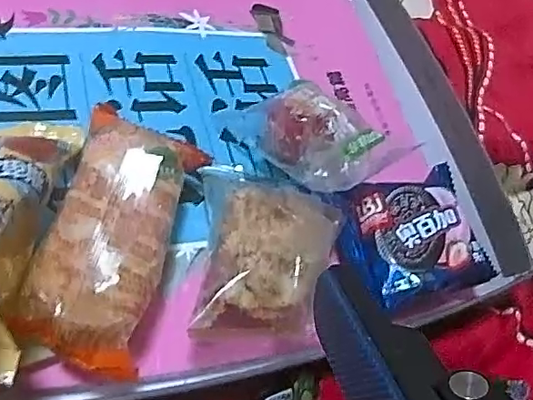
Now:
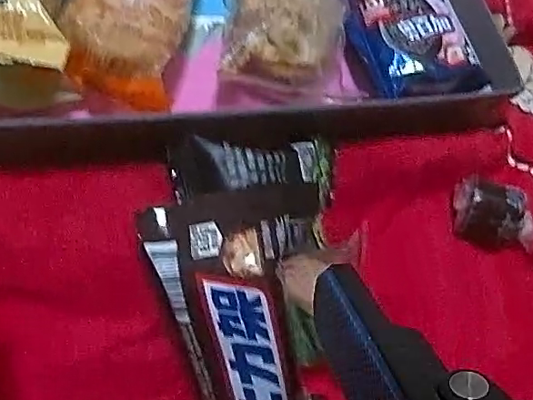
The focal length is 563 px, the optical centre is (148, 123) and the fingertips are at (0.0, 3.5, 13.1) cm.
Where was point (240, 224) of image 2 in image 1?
out of view
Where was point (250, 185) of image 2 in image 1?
out of view
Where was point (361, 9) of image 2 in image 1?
[357, 215]
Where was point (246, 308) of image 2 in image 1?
out of view
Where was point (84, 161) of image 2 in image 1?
out of view
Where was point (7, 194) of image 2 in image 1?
out of view
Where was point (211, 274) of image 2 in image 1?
out of view
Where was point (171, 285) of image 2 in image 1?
out of view
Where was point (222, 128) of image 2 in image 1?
out of view
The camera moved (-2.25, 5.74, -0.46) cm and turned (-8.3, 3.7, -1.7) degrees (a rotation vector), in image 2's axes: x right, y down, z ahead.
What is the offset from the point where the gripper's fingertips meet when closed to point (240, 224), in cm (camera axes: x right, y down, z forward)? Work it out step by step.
In image 1: out of view, so can't triangulate
Estimated depth ≈ 14.2 cm
Right of the camera = (x − centre x) × depth / focal length = (240 − 148) × 14.2 / 563 = 2.3 cm
Down from the camera = (y − centre y) × depth / focal length = (224 − 123) × 14.2 / 563 = 2.5 cm
From the fingertips = (right, down, depth) − fingertips = (2.3, 2.5, 14.2) − (0.0, 3.5, 13.1) = (2.3, -1.0, 1.1) cm
Between the fingers? maybe
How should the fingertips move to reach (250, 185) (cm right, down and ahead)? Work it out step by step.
In image 1: out of view, so can't triangulate
Estimated depth ≈ 16.2 cm
Right of the camera = (x − centre x) × depth / focal length = (250 − 148) × 16.2 / 563 = 2.9 cm
Down from the camera = (y − centre y) × depth / focal length = (185 − 123) × 16.2 / 563 = 1.8 cm
From the fingertips = (right, down, depth) − fingertips = (2.9, 1.8, 16.2) − (0.0, 3.5, 13.1) = (2.9, -1.7, 3.1) cm
Between the fingers? no
